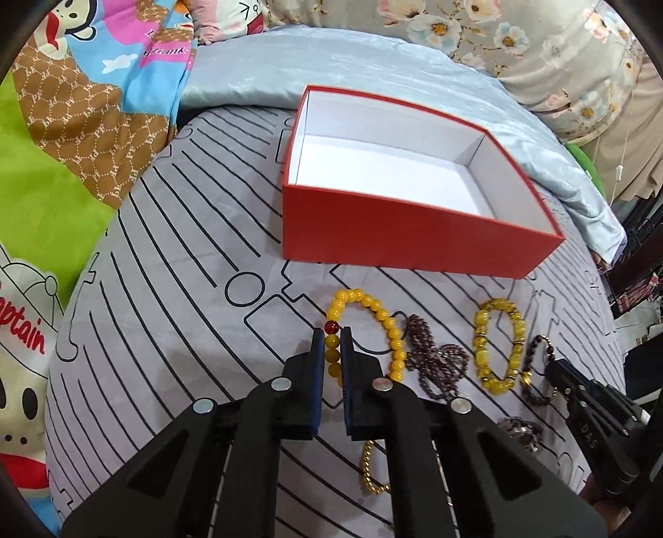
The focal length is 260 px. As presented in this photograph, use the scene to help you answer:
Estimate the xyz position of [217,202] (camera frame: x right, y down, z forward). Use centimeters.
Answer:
(-9.5, -5.5, 19.2)

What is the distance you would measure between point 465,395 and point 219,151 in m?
0.311

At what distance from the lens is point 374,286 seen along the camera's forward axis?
17.6 centimetres

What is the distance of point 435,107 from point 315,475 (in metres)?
0.466

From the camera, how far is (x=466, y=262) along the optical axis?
17.8cm

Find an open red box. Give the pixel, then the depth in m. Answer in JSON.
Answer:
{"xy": [397, 240], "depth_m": 0.156}

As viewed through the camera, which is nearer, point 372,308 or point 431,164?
point 372,308

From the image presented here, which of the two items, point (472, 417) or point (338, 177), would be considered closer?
point (472, 417)

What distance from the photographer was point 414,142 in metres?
0.276

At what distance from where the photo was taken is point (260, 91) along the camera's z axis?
26.7 centimetres

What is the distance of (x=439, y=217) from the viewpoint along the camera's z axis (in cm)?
13.6

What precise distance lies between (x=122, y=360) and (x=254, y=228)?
0.137m

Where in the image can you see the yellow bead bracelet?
[373,306]

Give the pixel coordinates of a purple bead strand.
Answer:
(431, 355)

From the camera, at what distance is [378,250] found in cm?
16.6

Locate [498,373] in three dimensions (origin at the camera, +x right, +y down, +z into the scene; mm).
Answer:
(127, 80, 152)

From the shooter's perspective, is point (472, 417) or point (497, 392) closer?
point (472, 417)

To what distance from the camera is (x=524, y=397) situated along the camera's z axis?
0.143 metres

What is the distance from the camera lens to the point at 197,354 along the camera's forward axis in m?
0.131

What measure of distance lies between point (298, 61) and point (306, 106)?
25.0 cm
